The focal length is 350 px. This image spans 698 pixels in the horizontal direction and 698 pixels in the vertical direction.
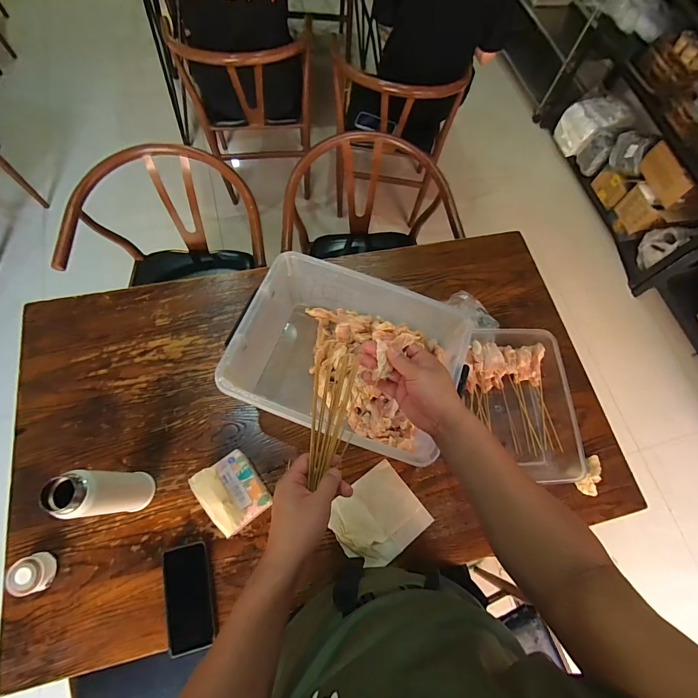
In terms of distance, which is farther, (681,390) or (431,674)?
(681,390)

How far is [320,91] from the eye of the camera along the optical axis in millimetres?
1984

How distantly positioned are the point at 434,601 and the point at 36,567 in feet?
2.156

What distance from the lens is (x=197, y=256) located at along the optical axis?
3.987ft

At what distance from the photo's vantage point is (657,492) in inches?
55.66

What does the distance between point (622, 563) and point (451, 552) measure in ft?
4.892

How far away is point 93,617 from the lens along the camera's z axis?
58.6cm

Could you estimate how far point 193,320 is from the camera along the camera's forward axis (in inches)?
31.51

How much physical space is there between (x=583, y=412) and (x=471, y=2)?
4.477 feet

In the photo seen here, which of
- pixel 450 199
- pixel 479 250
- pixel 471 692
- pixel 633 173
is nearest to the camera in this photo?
pixel 471 692

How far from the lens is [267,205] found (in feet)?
6.261

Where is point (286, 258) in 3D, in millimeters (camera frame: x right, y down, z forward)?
(-114, -168, 661)

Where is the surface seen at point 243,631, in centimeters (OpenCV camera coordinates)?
(-10.9, 29.2, 35.1)

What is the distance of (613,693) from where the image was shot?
8.57 inches

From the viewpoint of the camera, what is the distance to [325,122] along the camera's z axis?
209.1cm

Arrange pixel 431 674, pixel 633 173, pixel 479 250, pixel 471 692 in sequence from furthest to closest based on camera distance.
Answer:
1. pixel 633 173
2. pixel 479 250
3. pixel 431 674
4. pixel 471 692

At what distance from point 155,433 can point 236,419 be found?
6.25 inches

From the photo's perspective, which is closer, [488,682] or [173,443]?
[488,682]

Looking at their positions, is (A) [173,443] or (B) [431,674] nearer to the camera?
(B) [431,674]

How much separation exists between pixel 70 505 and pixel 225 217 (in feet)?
5.494

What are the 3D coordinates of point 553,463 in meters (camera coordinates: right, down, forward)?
(0.421, 0.235, 0.691)

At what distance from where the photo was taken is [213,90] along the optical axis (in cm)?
136.0

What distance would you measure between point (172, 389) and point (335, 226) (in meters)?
1.252
